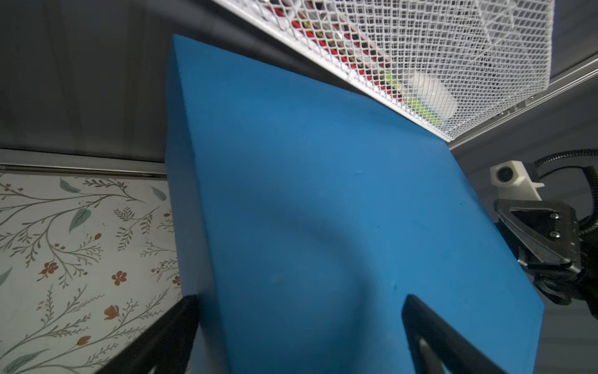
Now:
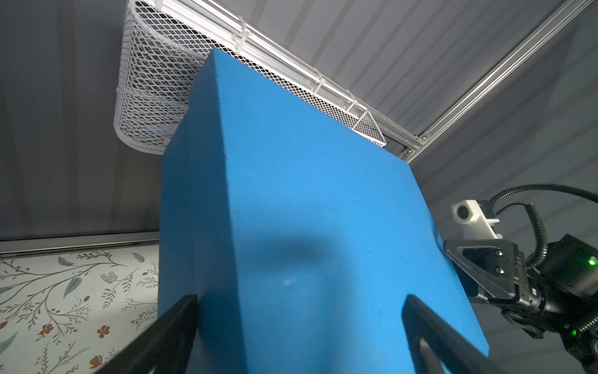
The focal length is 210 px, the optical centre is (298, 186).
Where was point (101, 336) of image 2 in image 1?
[116, 283]
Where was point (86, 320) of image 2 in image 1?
[98, 263]
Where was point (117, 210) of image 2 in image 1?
[132, 131]
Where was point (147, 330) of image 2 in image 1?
on the gripper
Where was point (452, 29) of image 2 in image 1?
out of view
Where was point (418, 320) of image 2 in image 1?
on the gripper
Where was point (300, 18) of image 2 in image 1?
out of view
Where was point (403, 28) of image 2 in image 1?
out of view
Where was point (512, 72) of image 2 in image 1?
out of view
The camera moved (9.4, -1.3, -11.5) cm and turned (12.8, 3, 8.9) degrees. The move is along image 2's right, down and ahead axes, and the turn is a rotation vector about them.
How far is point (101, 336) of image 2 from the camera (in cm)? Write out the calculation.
Match in image 1: (116, 283)
Lens distortion: small, but non-square pixels can throw off triangulation
Estimated depth ≈ 35.2 cm
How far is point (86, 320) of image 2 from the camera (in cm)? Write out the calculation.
Match in image 1: (98, 263)
Lens distortion: small, but non-square pixels can throw off triangulation
Estimated depth ≈ 35.2 cm
